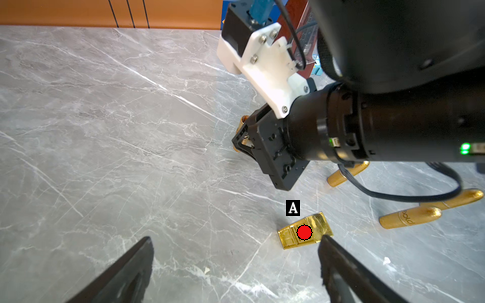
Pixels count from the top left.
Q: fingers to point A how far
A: about 11.0 cm
